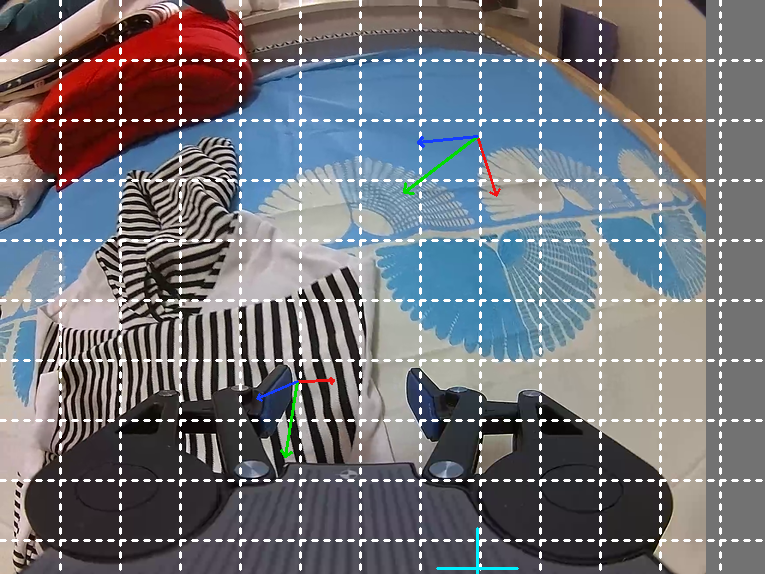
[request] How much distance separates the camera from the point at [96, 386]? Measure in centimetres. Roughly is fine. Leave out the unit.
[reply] 29
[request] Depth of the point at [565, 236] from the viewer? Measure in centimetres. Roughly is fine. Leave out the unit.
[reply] 34
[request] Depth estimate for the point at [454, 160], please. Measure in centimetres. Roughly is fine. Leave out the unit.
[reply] 43
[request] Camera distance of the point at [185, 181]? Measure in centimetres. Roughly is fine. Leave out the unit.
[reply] 39
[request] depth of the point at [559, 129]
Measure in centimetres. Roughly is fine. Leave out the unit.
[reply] 47
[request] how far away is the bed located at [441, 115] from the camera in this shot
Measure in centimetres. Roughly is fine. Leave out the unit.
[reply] 50
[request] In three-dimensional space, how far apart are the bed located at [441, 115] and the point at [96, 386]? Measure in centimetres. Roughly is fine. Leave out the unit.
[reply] 65
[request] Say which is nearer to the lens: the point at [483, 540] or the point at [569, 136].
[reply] point at [483, 540]
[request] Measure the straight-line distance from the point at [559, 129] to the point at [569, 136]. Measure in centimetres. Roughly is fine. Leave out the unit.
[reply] 3
